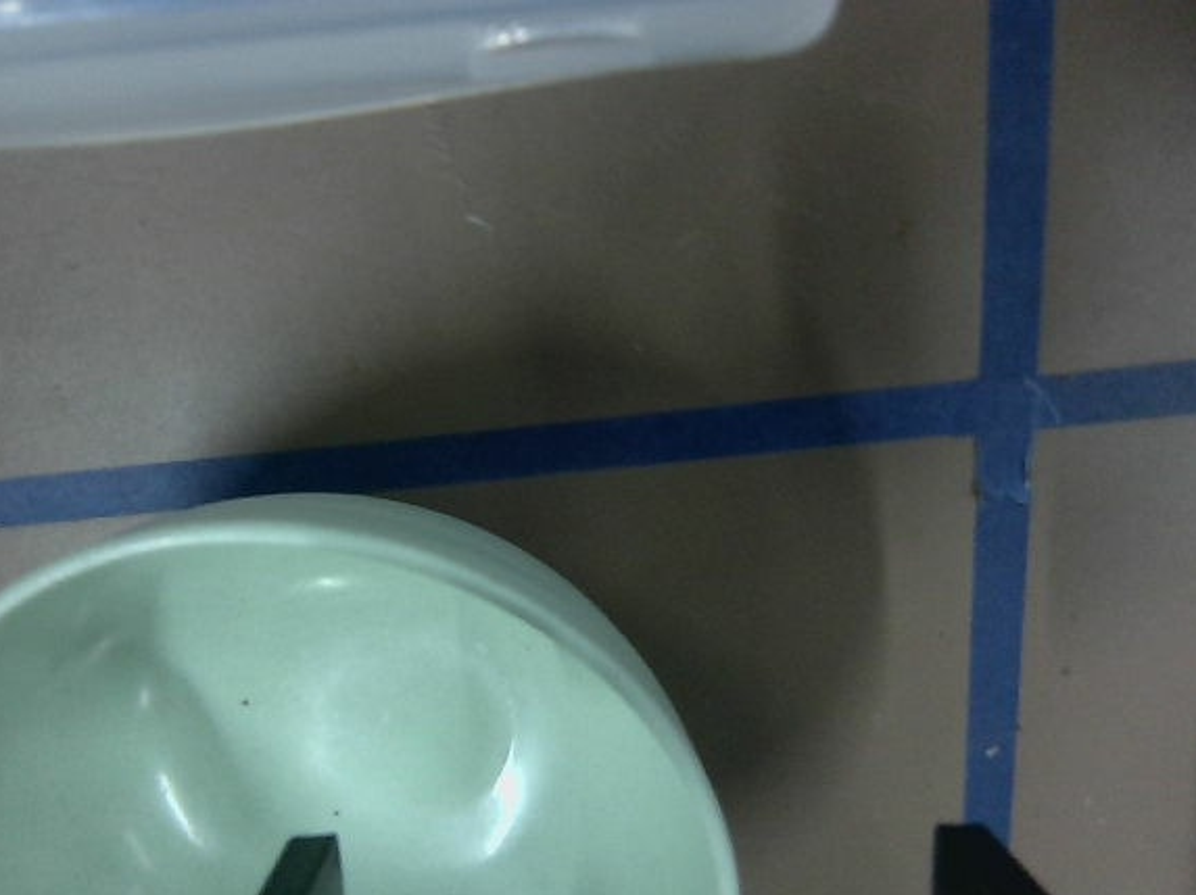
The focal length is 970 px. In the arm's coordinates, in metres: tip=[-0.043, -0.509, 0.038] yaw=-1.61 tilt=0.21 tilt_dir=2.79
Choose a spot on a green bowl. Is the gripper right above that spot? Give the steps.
Green bowl: pixel (243, 676)
Spot straight below the gripper: (630, 818)
Offset right in the image ≈ -0.078 m
Offset up in the image ≈ 0.012 m
Image right, in the arm's axes = (cos(yaw), sin(yaw)) = (cos(-1.61), sin(-1.61)) = (-0.039, -0.999)
Image up, in the arm's axes = (-sin(yaw), cos(yaw)) = (0.999, -0.039)
Move = offset right × image right + offset up × image up = -0.078 × (-0.039, -0.999) + 0.012 × (0.999, -0.039) = (0.015, 0.077) m
Goal = tip + move = (-0.043, -0.509) + (0.015, 0.077) = (-0.028, -0.432) m
Distance to move = √(0.015² + 0.077²) = 0.078 m
Lined up (within 0.02 m)? 0.078 ≥ 0.02, so no
